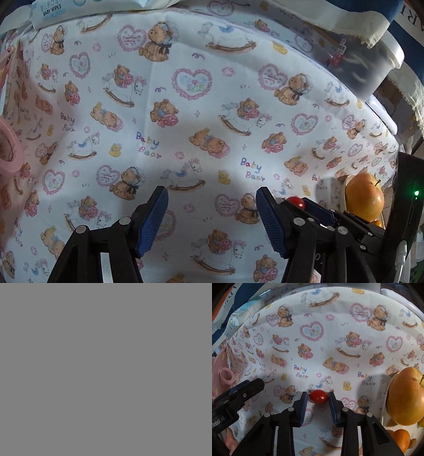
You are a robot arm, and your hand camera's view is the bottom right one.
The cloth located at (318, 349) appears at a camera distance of 0.13 metres.
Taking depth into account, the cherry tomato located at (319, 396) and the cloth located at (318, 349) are 0.07 metres apart.
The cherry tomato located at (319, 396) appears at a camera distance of 0.11 metres.
